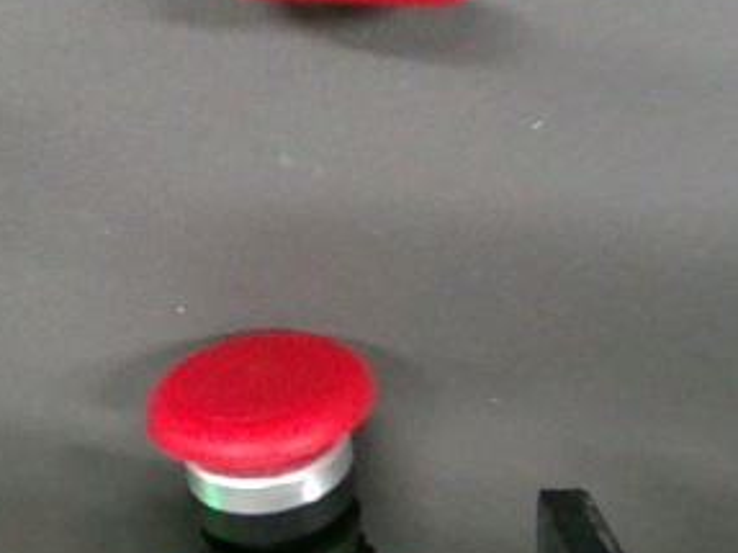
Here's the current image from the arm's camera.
The range from the camera to point (469, 397) is 19.5 centimetres.
Along the camera's viewing axis, the red button located at (268, 549) is 17.3 centimetres out.
The photo places point (389, 21) at a depth of 17.1 centimetres.
